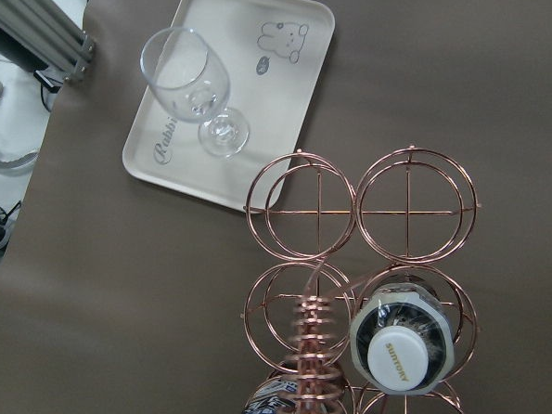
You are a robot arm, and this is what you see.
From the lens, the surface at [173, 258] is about 56.3 cm away.
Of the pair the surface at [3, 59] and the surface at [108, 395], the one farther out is the surface at [3, 59].
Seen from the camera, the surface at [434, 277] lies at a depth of 52.3 cm.
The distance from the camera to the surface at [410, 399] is 50.4 cm.
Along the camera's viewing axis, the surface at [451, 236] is 52.9 cm out.
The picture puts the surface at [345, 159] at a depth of 56.0 cm.
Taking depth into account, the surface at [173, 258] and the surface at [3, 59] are 51.6 cm apart.
